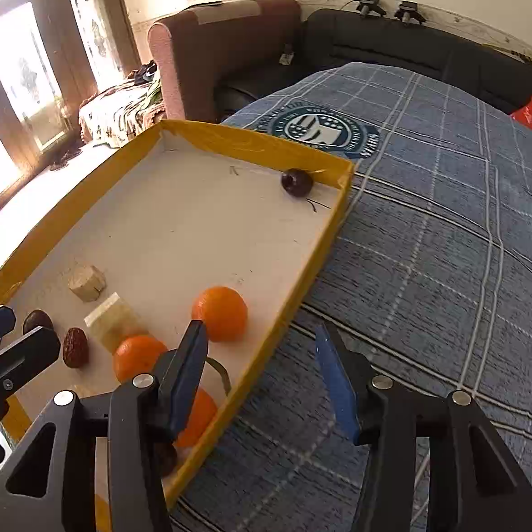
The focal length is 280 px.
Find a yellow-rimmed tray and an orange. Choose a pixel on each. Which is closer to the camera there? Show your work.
Yellow-rimmed tray: pixel (190, 209), depth ≈ 24.9 cm
Orange: pixel (220, 307), depth ≈ 16.3 cm
Depths: 16.3 < 24.9
Closer: orange
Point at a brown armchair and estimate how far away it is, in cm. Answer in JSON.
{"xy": [200, 44], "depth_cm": 97.3}
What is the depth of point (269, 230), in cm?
23.0
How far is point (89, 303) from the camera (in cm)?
19.5
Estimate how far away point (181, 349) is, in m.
0.094
